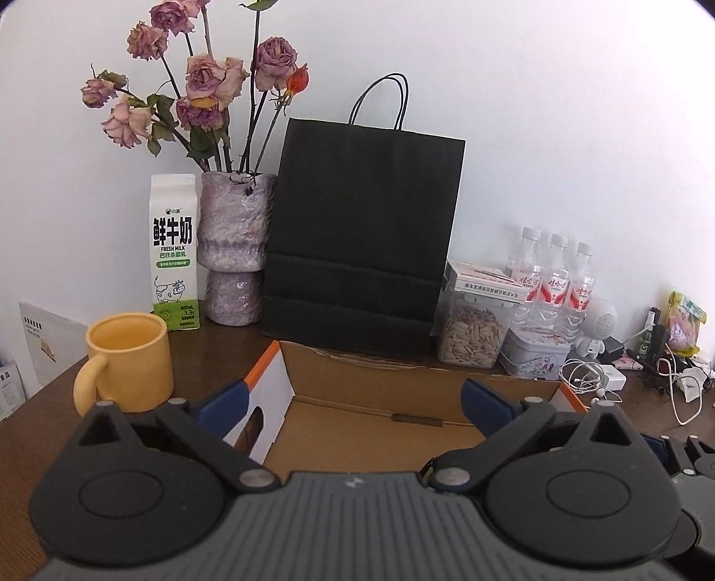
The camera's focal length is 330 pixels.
Q1. Are the camera and the point at (436, 258) more than 20 centimeters apart?
A1. yes

Q2. Tell me which of the point at (321, 437) and the point at (548, 208) sits nearer to the lens. Answer in a sentence.
A2. In the depth comparison of the point at (321, 437) and the point at (548, 208), the closer one is the point at (321, 437).

Q3. Is the point at (574, 291) farther from the camera than the point at (130, 108), or is it the other way around? Answer in a sentence.
A3. Checking the point at (574, 291) against the point at (130, 108), the farther from the camera turns out to be the point at (574, 291).

Q4. What is the depth value of the point at (226, 244) (centimetres)? Answer in a sentence.
A4. From the lens, the point at (226, 244) is about 45.1 centimeters away.

Q5. What distance separates the point at (466, 308) from the camera (centimetres)? Answer in a sentence.
A5. By my estimate, the point at (466, 308) is 46.2 centimeters from the camera.

